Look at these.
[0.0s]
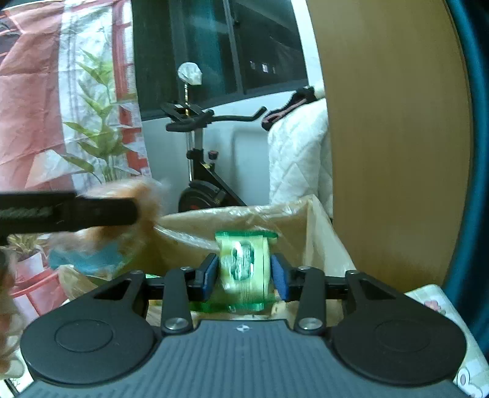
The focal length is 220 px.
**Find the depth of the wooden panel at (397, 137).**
35.7 cm.

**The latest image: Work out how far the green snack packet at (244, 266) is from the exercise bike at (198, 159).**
113.1 cm.

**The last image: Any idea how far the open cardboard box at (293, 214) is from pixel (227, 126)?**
120.2 cm.

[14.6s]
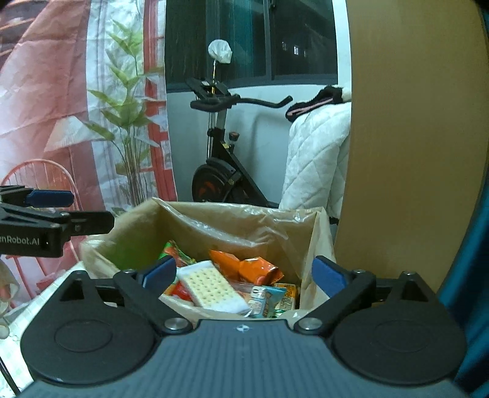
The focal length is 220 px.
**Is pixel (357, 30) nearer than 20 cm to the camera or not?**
No.

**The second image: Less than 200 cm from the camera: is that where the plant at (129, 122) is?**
Yes.

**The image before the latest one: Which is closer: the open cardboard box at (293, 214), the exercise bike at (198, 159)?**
The open cardboard box.

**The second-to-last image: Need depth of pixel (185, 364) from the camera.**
4.1 cm.

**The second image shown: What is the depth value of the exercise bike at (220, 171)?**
124.4 cm.

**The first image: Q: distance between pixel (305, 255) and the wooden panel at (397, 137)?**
29.9 cm.

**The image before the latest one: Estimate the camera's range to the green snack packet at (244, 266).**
13.4 cm.

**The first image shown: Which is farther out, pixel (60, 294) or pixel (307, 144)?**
Pixel (60, 294).

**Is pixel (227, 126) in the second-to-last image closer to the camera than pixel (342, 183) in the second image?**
No.

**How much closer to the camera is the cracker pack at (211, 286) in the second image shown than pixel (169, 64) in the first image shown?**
126.7 cm.

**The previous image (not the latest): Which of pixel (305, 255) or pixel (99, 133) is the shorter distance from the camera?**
Pixel (305, 255).

